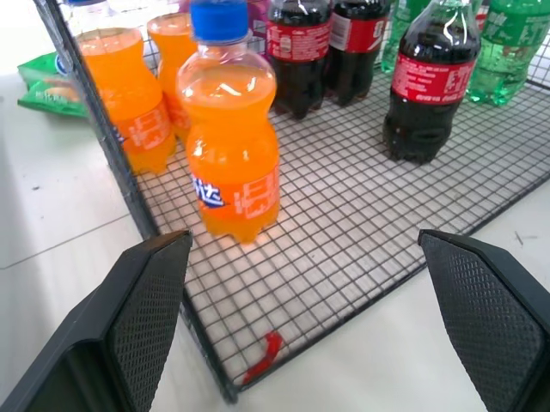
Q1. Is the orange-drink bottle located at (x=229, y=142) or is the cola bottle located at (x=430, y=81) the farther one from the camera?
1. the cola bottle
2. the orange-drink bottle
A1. 1.

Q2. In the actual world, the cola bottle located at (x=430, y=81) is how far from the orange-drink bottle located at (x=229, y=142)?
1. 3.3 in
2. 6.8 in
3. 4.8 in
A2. 2.

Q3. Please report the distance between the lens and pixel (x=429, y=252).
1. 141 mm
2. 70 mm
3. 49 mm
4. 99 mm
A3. 4.

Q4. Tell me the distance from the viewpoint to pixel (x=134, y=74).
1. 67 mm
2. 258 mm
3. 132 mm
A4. 2.

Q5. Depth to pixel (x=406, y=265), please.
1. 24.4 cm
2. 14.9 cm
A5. 1.

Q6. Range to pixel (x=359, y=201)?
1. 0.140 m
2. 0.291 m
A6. 2.

